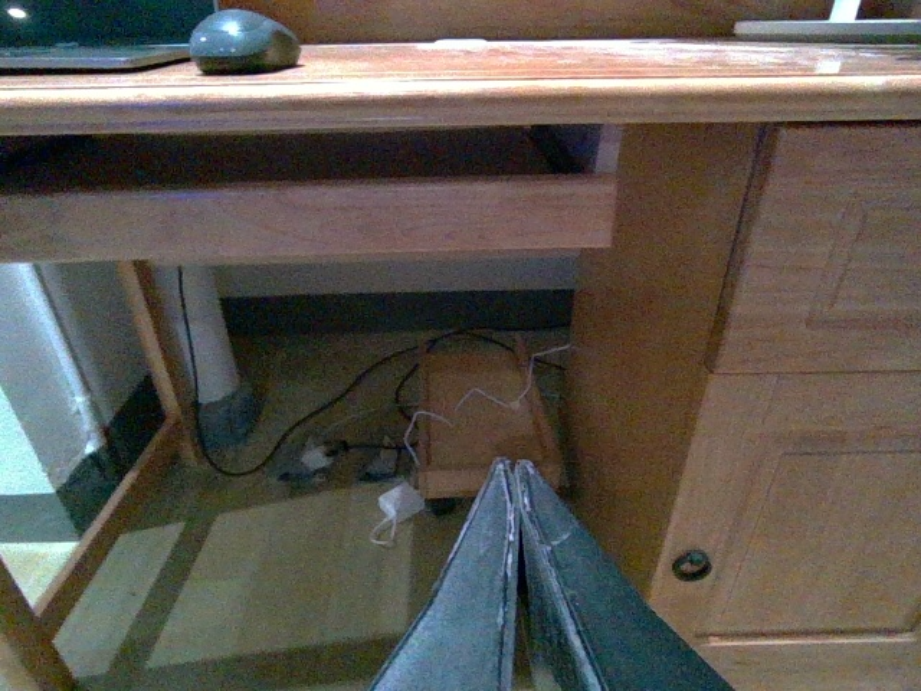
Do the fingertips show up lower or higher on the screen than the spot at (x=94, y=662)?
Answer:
Higher.
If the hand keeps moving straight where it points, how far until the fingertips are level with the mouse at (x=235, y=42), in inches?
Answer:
14.6 in.
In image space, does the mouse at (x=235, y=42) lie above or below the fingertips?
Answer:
Above.
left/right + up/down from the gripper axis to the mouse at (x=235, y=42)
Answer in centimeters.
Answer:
Left: 16.5 cm; up: 5.9 cm.
